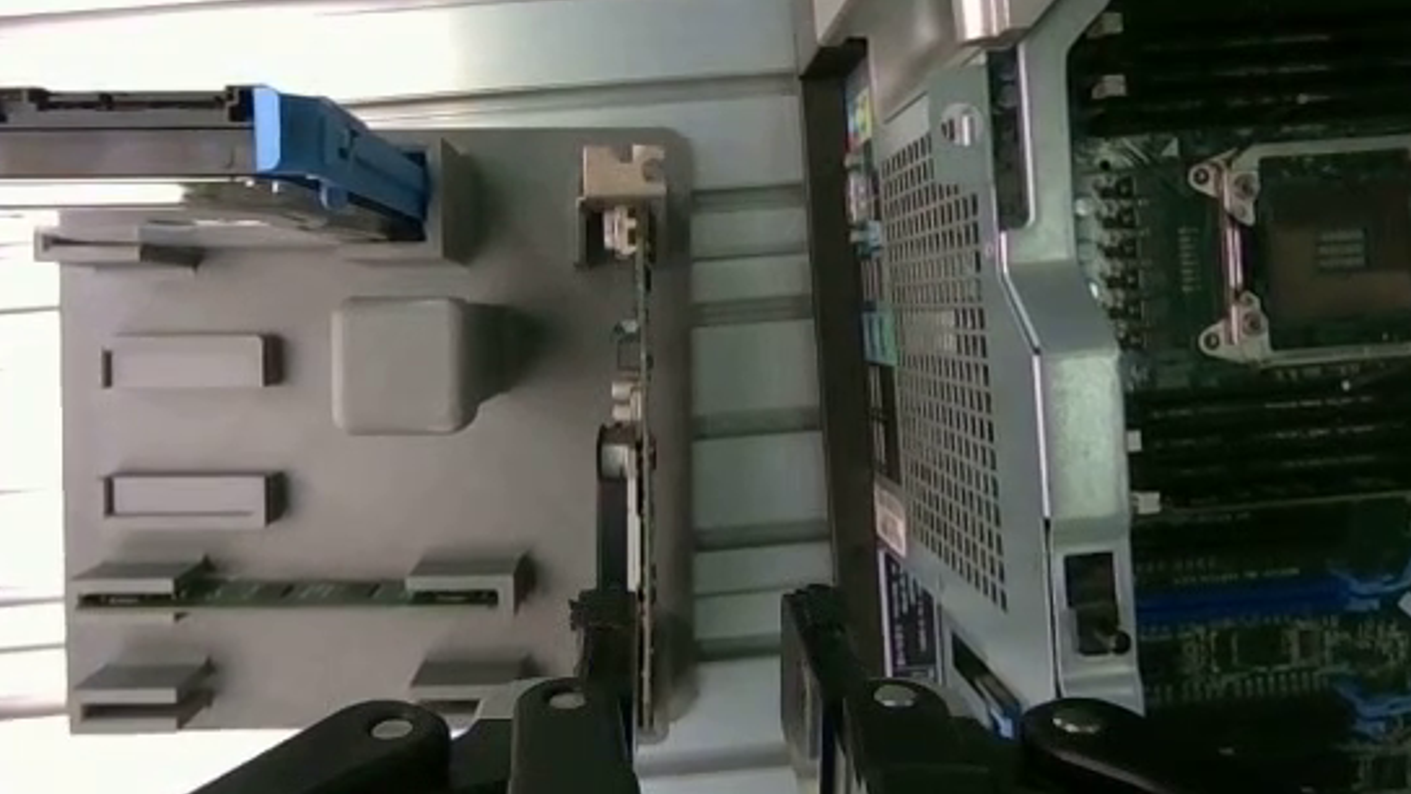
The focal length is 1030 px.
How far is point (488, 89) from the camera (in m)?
0.36
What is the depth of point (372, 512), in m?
0.35
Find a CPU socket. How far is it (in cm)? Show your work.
Pixel: (1342, 237)
Edges: (1329, 142), (1342, 359)
Span in the image = √((1342 - 1329)² + (359 - 142)²) = 217 px
True span ≈ 7.4 cm
Depth = focal length × true span / span in the image = 1030 × 7.4 / 217 = 35.1 cm
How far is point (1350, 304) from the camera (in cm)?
34.4
